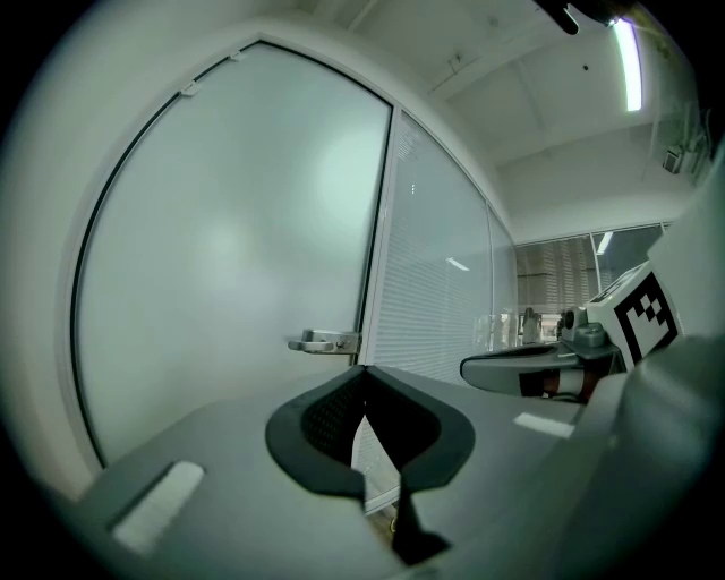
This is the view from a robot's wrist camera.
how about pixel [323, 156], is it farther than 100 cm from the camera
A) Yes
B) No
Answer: B) No
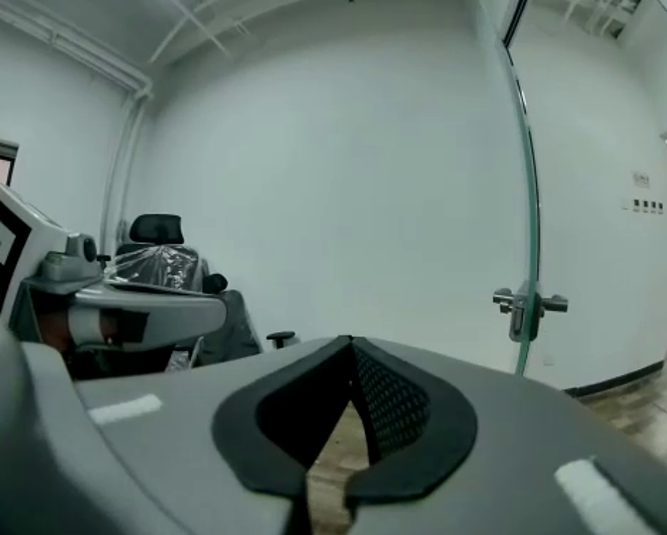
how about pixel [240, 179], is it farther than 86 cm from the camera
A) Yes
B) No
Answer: A) Yes
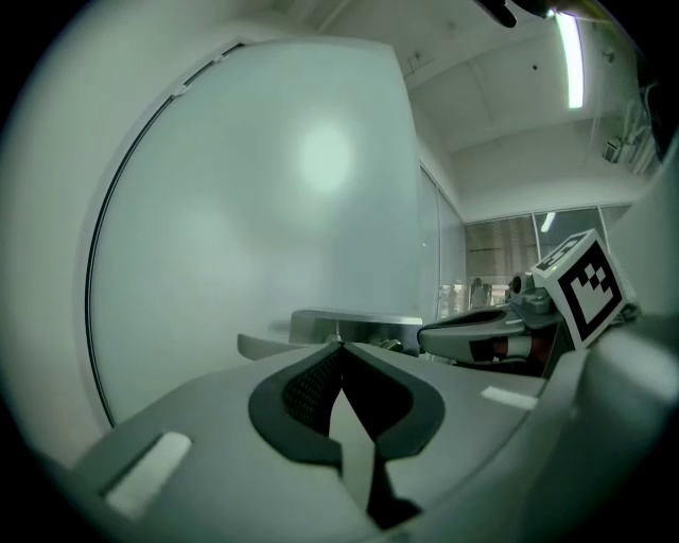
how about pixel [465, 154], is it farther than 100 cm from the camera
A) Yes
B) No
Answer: A) Yes
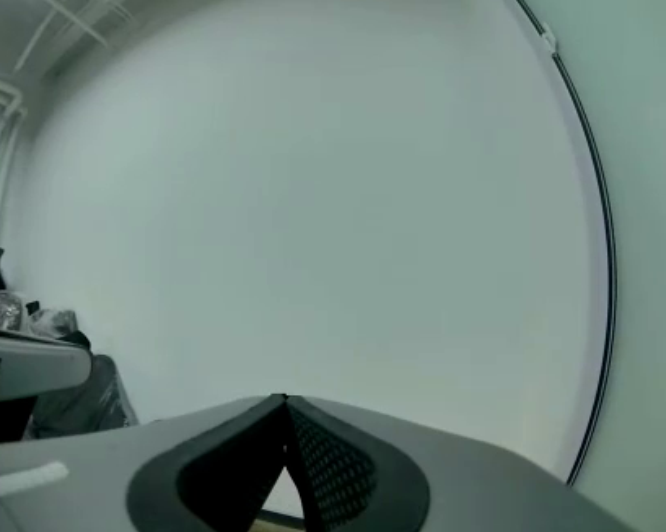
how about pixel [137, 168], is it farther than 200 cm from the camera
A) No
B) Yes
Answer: A) No
